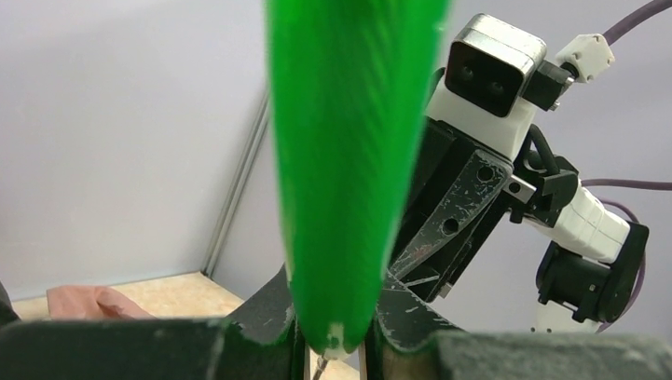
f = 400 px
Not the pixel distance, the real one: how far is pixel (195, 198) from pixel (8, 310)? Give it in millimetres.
549 mm
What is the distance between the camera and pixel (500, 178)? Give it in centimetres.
21.2 cm
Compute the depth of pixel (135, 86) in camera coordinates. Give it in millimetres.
750 mm
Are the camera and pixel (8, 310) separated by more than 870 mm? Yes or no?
no
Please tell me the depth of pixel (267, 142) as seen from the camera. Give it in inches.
42.9 in
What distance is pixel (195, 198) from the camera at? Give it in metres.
0.991 m
